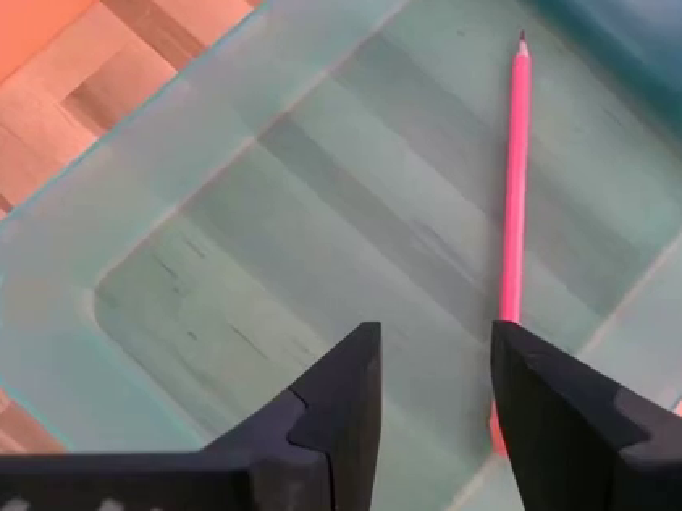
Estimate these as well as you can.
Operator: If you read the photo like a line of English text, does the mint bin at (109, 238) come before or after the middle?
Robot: before
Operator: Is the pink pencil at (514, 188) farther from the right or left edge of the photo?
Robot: left
